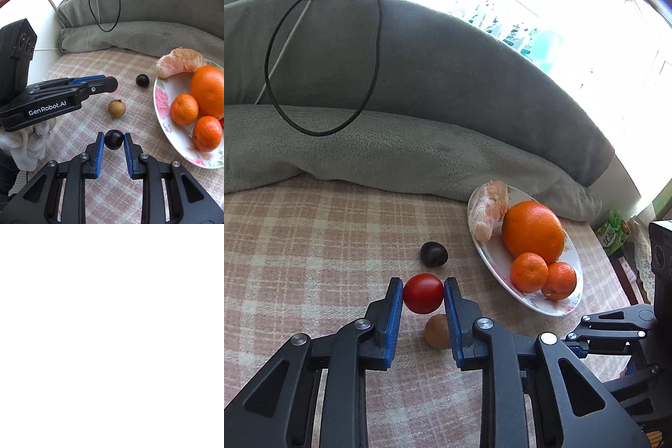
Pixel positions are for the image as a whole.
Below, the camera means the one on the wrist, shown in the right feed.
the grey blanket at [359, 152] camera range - 0.172 m
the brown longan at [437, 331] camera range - 0.129 m
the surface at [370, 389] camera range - 0.100 m
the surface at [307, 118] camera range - 0.141 m
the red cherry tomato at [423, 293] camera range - 0.118 m
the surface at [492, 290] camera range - 0.200 m
